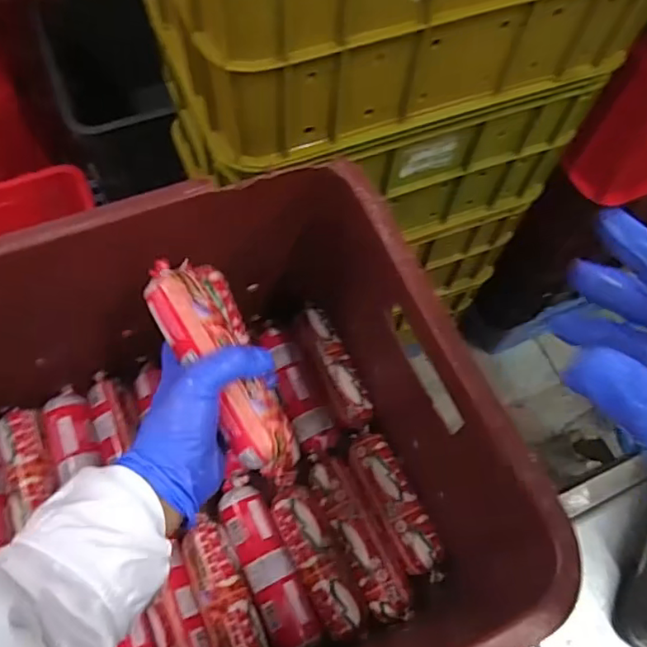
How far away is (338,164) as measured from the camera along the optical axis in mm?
428

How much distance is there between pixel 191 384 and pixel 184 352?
3.4 centimetres

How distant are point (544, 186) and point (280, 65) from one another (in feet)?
1.752

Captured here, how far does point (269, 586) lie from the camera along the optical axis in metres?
0.482

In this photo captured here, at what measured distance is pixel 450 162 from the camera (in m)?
0.700

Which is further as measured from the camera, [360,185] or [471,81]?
[471,81]

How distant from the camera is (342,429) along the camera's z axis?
550 mm

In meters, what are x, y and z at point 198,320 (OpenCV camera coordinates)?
(-0.084, -0.002, 0.384)

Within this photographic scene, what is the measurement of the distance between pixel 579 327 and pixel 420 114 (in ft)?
1.243

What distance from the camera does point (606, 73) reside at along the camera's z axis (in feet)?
2.191

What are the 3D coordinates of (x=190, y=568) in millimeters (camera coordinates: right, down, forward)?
(-114, 209, 487)

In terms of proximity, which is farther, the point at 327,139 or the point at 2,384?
the point at 327,139

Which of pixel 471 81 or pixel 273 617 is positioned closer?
pixel 273 617

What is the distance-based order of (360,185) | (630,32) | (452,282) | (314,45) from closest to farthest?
(360,185)
(314,45)
(630,32)
(452,282)

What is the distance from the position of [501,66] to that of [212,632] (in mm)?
593

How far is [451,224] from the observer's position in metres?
0.832

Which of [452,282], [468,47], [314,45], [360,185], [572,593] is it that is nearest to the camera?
[572,593]

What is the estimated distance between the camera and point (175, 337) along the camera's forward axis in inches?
15.19

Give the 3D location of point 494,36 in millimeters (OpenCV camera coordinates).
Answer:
(164, -275, 547)

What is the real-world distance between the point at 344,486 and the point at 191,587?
0.155 m

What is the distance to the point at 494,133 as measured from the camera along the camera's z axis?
0.686m

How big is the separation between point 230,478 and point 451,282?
62.9 cm

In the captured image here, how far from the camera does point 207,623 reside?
46.8 cm
